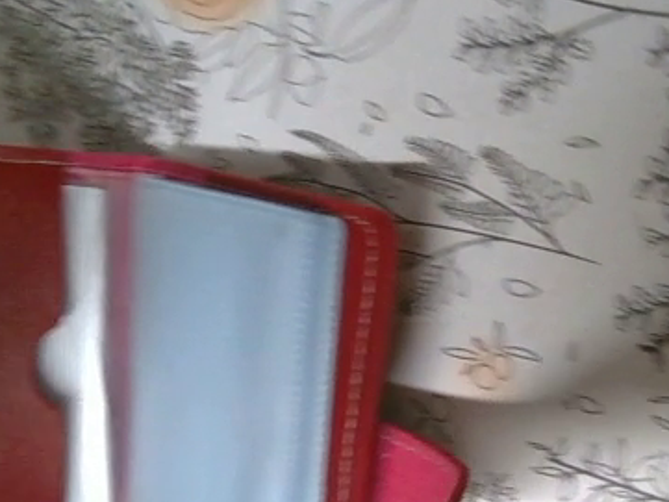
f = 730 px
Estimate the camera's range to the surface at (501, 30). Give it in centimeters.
12.4 cm
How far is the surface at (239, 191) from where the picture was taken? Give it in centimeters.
14.8 cm
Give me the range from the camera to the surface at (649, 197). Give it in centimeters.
11.1 cm
